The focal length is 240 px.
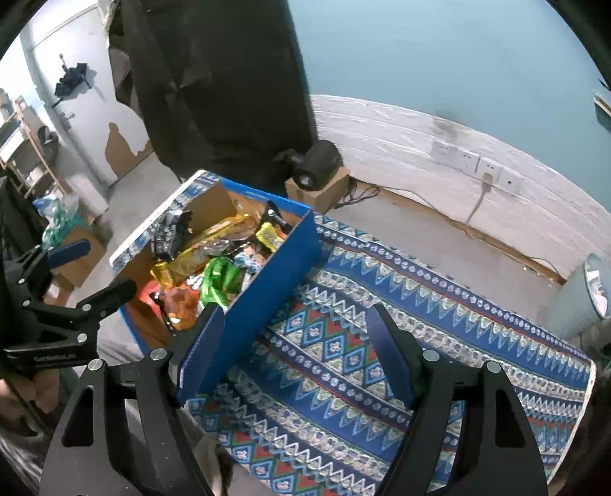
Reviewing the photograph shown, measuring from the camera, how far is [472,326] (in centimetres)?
28.2

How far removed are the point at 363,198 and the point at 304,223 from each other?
736 millimetres

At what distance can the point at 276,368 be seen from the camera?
0.29 m

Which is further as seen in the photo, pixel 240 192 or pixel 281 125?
pixel 281 125

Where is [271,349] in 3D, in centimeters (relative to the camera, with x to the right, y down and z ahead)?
(-4.7, 14.7, 31.8)

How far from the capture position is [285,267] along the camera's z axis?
0.33 m

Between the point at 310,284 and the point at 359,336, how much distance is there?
0.12 meters

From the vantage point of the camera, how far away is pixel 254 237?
0.32 metres

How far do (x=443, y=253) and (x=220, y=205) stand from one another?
76.0 centimetres

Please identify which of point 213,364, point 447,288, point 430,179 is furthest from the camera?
point 430,179

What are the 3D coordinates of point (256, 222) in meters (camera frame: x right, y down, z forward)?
(-0.099, -0.051, 0.467)

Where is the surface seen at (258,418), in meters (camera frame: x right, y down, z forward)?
(-0.061, 0.228, 0.253)

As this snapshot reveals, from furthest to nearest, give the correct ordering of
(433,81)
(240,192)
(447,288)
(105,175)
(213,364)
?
1. (105,175)
2. (433,81)
3. (240,192)
4. (447,288)
5. (213,364)

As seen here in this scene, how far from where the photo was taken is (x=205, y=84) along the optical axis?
50.0 centimetres

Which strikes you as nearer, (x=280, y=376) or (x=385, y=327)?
(x=385, y=327)

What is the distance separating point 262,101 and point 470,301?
31.22 inches

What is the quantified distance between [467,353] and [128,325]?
0.49 m

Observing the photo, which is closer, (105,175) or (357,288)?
(357,288)

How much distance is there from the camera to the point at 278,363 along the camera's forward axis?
298 mm

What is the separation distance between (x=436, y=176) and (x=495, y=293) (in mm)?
479

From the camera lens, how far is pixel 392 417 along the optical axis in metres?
0.24

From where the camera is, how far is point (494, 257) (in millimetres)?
705

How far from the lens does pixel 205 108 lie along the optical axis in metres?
0.55
